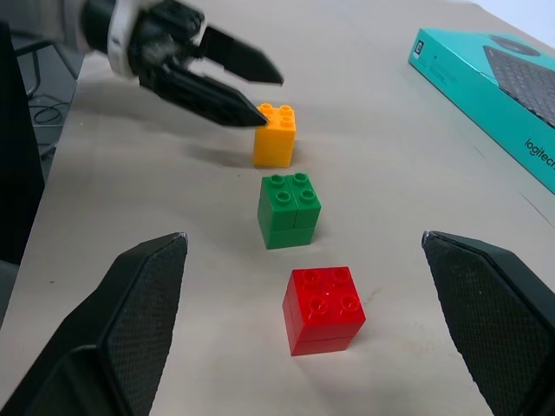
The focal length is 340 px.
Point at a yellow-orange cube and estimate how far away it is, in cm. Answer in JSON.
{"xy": [274, 139], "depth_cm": 25.9}
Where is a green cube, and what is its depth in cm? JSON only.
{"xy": [305, 197], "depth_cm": 20.9}
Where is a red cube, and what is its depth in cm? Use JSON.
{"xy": [323, 308], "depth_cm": 15.9}
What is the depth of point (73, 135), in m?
0.284
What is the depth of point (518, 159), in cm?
33.1
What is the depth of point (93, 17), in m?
0.226
